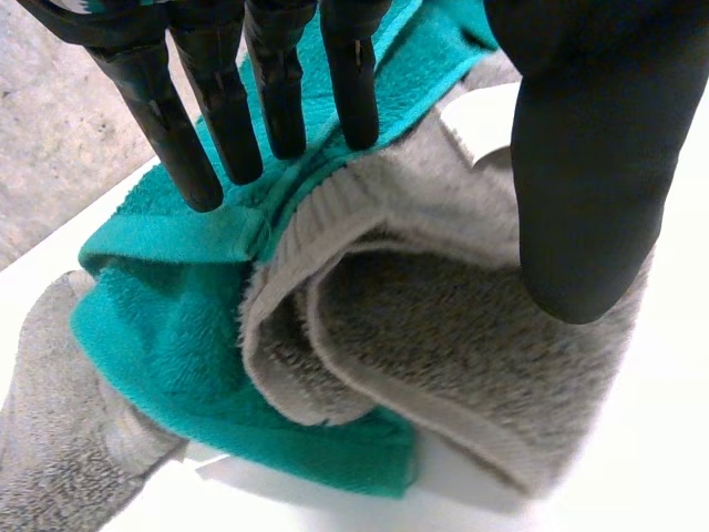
Is point x=3, y=190 nearer to the point the photo was taken from than point x=2, y=335?
Answer: No.
What distance separates point x=109, y=165 from the camera? Use centimetres. Digits only.
Answer: 66.6
Along the camera's optical axis, how much farther is point x=0, y=282 than point x=617, y=466? Use centimetres. Digits only.
Answer: 31.0
